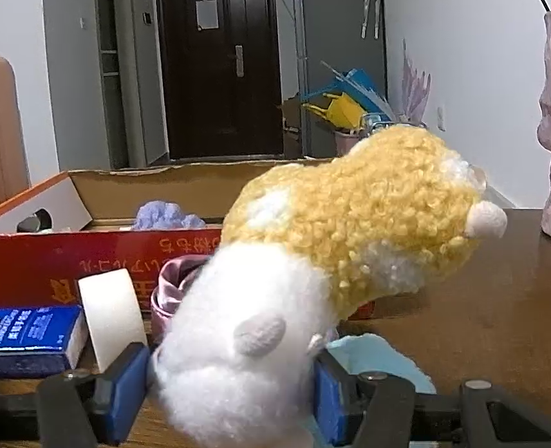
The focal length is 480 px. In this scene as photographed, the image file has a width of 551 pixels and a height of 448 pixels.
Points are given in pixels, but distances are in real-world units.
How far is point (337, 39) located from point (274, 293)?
2959mm

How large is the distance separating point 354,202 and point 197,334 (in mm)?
59

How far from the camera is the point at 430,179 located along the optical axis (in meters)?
0.13

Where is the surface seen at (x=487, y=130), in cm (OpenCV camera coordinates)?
(62.7, -27.5, 129.6)

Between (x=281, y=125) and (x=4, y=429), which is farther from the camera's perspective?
(x=281, y=125)

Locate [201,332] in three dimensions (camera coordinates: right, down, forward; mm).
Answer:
(-19, 28, 119)

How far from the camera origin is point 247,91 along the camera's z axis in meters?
4.69

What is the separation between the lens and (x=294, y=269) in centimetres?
13.6

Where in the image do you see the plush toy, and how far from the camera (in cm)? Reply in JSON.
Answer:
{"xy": [327, 264], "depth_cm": 14.0}

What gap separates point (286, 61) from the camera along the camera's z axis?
4.58 meters

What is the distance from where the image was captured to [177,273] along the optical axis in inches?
10.82

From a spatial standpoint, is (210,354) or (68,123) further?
(68,123)

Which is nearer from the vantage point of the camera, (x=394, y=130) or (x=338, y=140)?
(x=394, y=130)

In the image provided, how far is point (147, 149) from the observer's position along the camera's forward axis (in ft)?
14.07

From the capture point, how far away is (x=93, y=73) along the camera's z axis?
3143mm

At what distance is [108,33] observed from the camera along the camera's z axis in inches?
140.67

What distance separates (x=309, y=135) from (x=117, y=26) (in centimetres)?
209.7

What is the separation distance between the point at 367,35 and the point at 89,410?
9.962 feet
